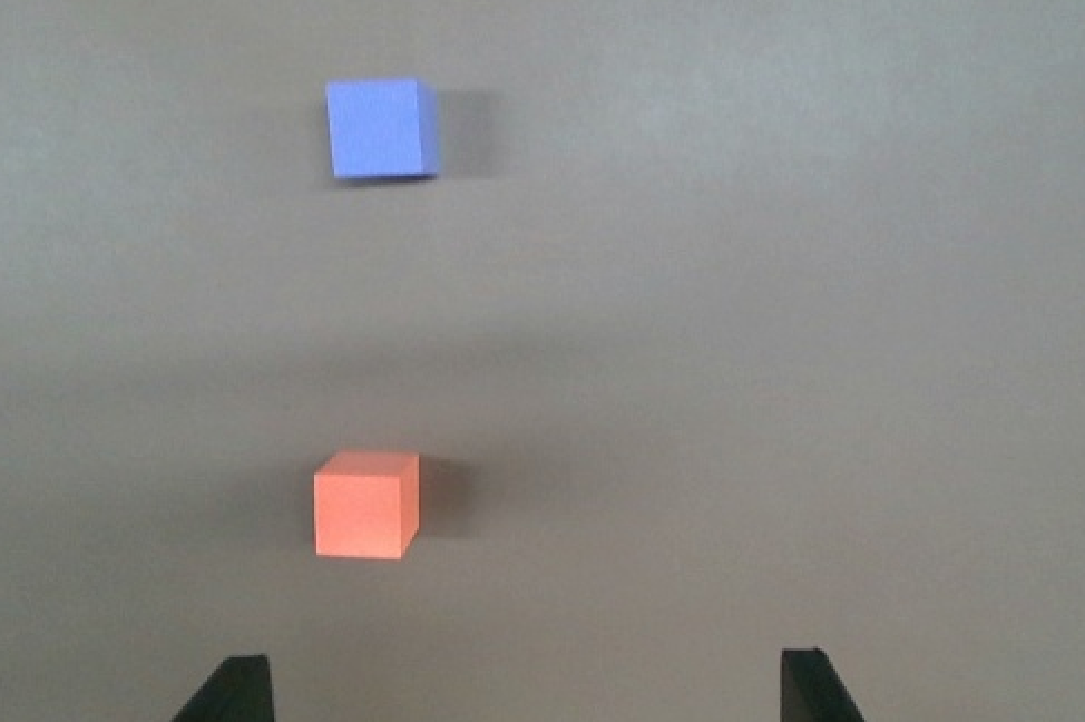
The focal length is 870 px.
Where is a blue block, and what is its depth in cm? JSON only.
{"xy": [384, 116], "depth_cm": 55.9}
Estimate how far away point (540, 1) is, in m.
0.598
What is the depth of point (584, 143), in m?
0.615
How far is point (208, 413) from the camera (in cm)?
65.7
